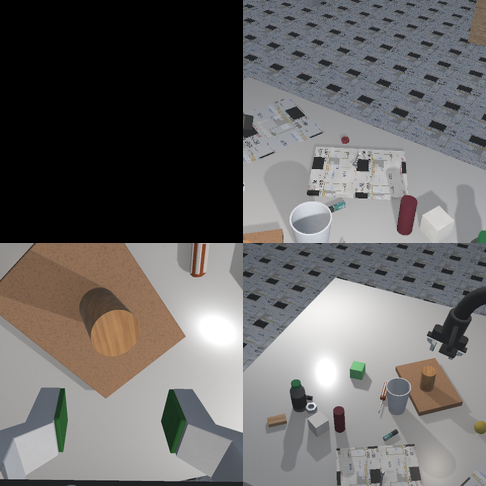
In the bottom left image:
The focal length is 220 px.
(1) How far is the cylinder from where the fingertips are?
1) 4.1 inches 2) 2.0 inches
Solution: 1
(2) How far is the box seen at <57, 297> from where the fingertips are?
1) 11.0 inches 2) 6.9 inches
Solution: 2
